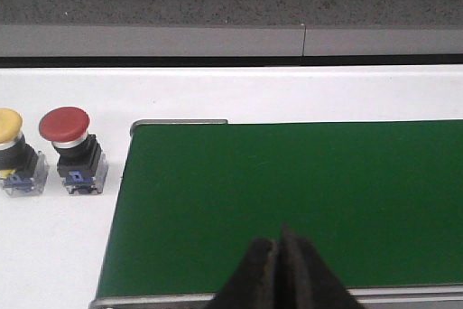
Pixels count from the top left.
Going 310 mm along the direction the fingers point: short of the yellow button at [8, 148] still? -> No.
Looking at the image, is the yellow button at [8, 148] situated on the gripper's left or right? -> Left for the yellow button at [8, 148].
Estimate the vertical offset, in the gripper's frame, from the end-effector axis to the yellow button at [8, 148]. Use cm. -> The gripper's vertical error to the yellow button at [8, 148], expressed in its own frame, is 4.0 cm down.
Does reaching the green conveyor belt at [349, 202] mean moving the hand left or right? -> Should be right.
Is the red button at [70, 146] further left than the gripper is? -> Yes.
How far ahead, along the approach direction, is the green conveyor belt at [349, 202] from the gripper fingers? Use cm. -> Still 19.5 cm.
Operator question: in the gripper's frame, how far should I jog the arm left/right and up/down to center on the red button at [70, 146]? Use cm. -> The in-plane displacement from the gripper axis to the red button at [70, 146] amounts to 16.2 cm to the left and 3.9 cm down.
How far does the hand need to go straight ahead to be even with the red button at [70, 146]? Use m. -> The red button at [70, 146]: 0.245 m.
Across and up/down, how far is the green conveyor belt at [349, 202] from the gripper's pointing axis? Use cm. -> Go 5.5 cm to the right and 6.6 cm down.
